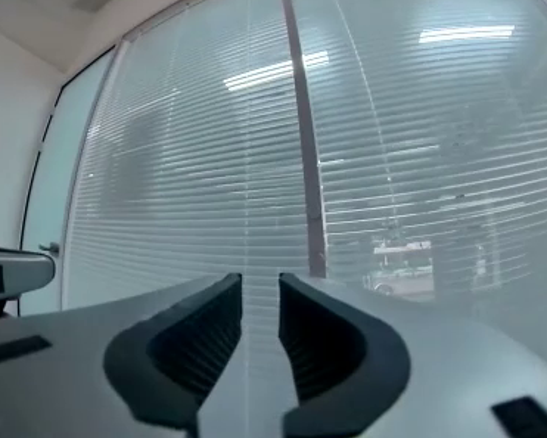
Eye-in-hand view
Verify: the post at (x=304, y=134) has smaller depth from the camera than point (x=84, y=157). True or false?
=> True.
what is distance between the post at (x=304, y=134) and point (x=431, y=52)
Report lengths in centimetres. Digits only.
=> 47.7
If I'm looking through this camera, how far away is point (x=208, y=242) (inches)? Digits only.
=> 24.7
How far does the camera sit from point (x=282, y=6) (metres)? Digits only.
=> 0.645
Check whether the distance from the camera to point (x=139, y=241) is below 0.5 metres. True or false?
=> False.
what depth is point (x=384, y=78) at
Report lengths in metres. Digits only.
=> 0.517
